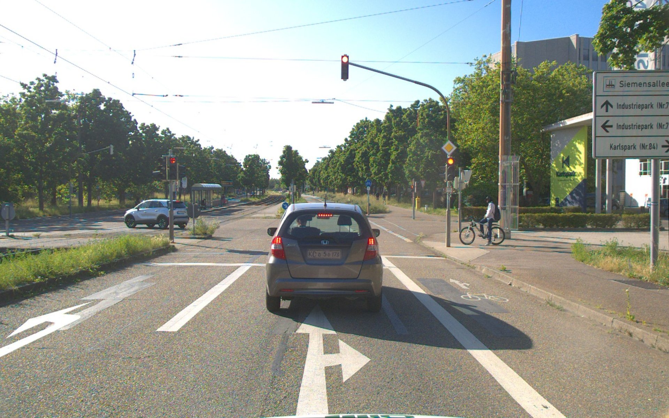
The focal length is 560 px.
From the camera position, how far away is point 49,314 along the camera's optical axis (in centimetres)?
759

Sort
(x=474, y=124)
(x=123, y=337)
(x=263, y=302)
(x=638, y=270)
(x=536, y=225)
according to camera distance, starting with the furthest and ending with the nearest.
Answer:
(x=474, y=124) → (x=536, y=225) → (x=638, y=270) → (x=263, y=302) → (x=123, y=337)

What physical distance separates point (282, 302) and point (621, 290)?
5951 mm

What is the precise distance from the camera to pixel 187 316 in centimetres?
752

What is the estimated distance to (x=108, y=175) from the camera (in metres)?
68.4

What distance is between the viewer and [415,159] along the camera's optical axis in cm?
5404

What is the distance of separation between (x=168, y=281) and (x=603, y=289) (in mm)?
7996

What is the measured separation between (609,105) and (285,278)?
8.53 m

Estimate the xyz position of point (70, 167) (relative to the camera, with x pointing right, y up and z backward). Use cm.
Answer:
(-2837, 388, -5916)

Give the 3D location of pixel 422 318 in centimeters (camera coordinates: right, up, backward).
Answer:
(114, -149, -775)

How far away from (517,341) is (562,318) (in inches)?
68.3

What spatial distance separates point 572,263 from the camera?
1428 centimetres

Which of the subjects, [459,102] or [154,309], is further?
[459,102]

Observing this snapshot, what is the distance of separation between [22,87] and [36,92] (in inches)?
66.7

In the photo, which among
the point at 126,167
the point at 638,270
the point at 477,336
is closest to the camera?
the point at 477,336

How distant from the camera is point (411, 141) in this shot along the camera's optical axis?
194 feet

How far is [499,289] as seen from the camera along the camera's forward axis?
10.5 m

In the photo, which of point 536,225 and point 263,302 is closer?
point 263,302

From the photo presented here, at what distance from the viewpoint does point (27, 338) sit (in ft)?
20.2

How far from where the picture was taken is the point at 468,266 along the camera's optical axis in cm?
1447

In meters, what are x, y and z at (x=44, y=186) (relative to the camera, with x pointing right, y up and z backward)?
(-30.32, 1.87, -57.64)

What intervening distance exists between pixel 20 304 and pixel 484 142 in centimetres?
5337

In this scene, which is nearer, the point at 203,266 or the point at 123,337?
the point at 123,337
